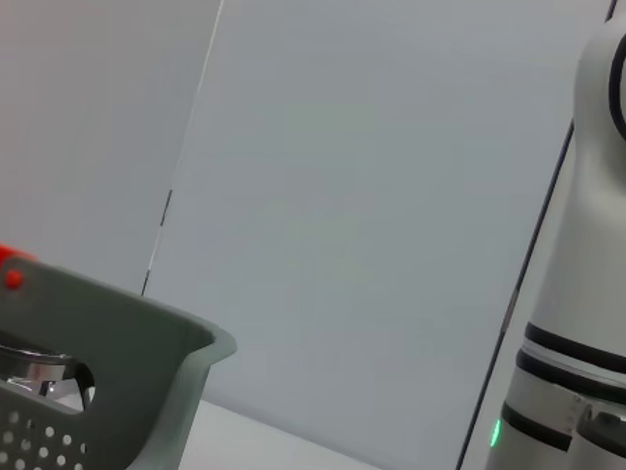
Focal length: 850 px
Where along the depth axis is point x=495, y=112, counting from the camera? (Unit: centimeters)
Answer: approx. 83.8 cm
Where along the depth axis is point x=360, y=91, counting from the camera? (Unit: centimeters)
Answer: approx. 87.9 cm
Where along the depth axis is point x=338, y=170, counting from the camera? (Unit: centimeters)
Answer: approx. 88.3 cm
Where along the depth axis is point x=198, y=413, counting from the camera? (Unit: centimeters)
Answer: approx. 86.3 cm
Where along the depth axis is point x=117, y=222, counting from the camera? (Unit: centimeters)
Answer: approx. 94.8 cm
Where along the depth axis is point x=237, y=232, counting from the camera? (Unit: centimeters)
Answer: approx. 91.3 cm
